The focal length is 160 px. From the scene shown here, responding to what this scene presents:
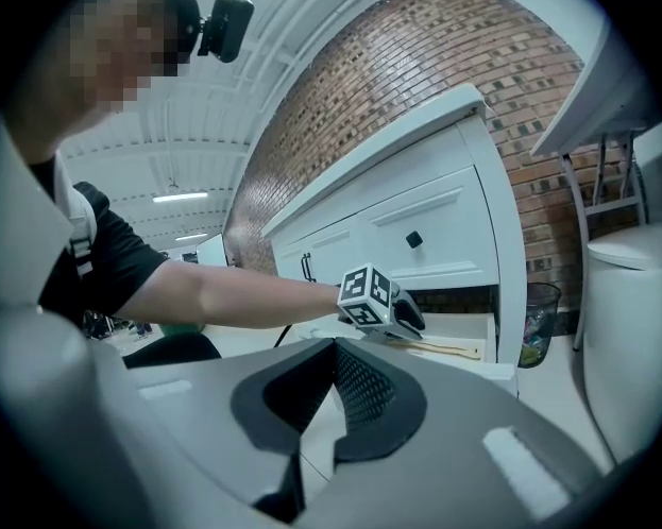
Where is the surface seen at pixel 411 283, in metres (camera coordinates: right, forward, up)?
(0.183, 0.340, -0.043)

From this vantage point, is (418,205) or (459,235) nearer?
(459,235)

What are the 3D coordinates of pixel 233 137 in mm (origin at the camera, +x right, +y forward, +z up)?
(-1643, 2004, 2106)

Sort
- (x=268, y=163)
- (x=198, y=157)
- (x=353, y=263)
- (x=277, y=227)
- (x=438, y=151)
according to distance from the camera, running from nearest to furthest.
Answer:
(x=438, y=151), (x=353, y=263), (x=277, y=227), (x=268, y=163), (x=198, y=157)

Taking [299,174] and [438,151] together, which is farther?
[299,174]

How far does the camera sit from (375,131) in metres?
0.723

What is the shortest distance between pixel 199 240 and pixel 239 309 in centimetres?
613.2

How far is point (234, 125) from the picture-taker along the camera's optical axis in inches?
70.21

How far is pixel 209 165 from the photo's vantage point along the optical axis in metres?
2.402

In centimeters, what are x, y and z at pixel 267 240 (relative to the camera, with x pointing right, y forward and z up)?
(-89.2, 214.5, 33.2)

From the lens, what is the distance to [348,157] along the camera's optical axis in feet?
1.159

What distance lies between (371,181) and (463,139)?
8.66 inches

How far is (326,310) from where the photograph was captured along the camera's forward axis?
0.299 meters

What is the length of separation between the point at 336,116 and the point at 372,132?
37.7 centimetres

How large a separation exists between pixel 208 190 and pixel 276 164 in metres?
2.810

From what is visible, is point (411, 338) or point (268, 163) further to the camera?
point (268, 163)

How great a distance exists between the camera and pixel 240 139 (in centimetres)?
209.7

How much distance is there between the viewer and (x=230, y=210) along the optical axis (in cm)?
382.3

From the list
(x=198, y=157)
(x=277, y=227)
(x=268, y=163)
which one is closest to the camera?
(x=277, y=227)

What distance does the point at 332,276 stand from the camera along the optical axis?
551mm

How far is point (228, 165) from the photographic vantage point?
258.9 cm

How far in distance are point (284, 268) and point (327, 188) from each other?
0.516 m

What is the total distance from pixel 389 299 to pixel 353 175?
12.53 inches
